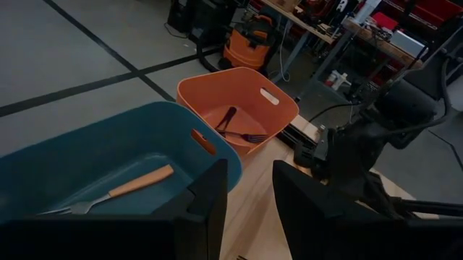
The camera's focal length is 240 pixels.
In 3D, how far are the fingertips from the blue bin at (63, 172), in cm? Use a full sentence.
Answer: The distance separating the blue bin at (63, 172) from the fingertips is 30.2 cm.
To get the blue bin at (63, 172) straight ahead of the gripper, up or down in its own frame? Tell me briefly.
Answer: You'd move down.
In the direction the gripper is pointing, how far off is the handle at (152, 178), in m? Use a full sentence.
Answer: Depth-wise, along the approach, the handle at (152, 178) lies in front of the fingers by 0.250 m.
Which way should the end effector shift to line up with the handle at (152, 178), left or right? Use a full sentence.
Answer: From the hand's current position, the handle at (152, 178) is to the left.
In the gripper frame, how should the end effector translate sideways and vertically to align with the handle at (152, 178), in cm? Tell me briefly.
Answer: Move the gripper 14.8 cm left and 15.3 cm down.
